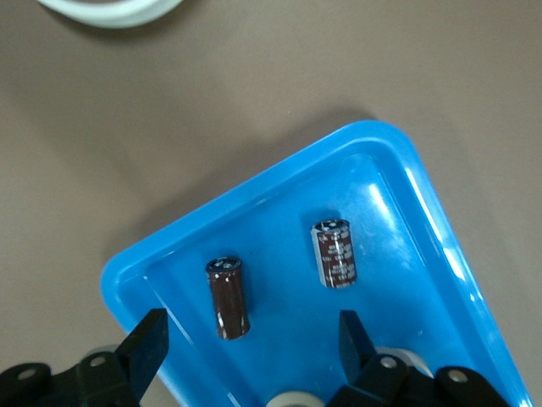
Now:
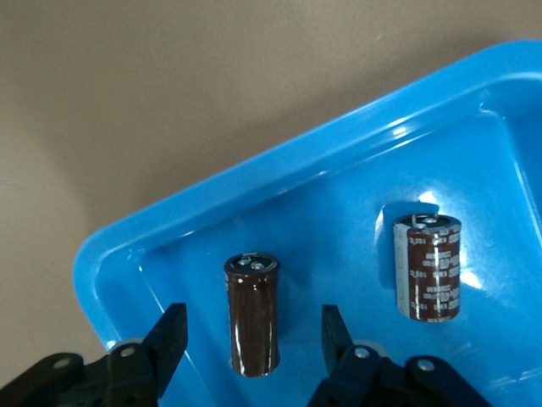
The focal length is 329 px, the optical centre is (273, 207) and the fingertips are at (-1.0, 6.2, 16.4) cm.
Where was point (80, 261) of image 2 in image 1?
[104, 277]
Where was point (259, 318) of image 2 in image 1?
[232, 300]
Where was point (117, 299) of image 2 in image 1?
[132, 300]
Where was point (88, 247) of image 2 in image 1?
[108, 267]
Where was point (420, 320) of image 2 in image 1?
[333, 287]
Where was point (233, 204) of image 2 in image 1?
[205, 229]
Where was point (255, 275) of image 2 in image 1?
[226, 272]
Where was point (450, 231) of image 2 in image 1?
[341, 230]
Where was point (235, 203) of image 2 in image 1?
[207, 228]
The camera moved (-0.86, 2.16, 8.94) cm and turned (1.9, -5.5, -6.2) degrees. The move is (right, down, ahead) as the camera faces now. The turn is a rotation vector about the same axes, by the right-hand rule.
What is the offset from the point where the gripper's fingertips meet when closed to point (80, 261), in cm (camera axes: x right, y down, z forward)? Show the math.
In image 1: (104, 277)
Lens distortion: small
With the camera's turn undone = (104, 277) rotated by (-1.9, 5.5, 6.2) degrees = (134, 269)
Shift in x = 134 − 80 = 54 px
Pixels from centre = 134 − 273 = -139 px
Depth = (focal length × move right − pixels from centre × move ahead) ÷ shift = (329 × (-0.86) − (-139) × 8.94) ÷ 54 = (-282.94 − (-1242.66)) ÷ 54 = 959.72 ÷ 54 = 17.8 cm
Right of the camera ≈ -10.6 cm
Down from the camera ≈ 3.0 cm
From the fingertips = (right, down, depth) − fingertips = (-10.6, 3.0, 17.8) − (-1.0, 6.2, 16.4) = (-9.6, -3.2, 1.4) cm
Would closing now pinch that exact spot? no
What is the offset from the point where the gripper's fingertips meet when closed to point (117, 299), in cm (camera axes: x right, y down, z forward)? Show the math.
In image 1: (132, 300)
Lens distortion: small
With the camera's turn undone = (132, 300) rotated by (-1.9, 5.5, 6.2) degrees = (157, 294)
Shift in x = 157 − 117 = 40 px
Pixels from centre = 157 − 273 = -116 px
Depth = (focal length × move right − pixels from centre × move ahead) ÷ shift = (329 × (-0.86) − (-116) × 8.94) ÷ 40 = (-282.94 − (-1037.04)) ÷ 40 = 754.1 ÷ 40 = 18.9 cm
Right of the camera ≈ -9.1 cm
Down from the camera ≈ 5.4 cm
From the fingertips = (right, down, depth) − fingertips = (-9.1, 5.4, 18.9) − (-1.0, 6.2, 16.4) = (-8.1, -0.8, 2.5) cm
Would closing now pinch that exact spot? no
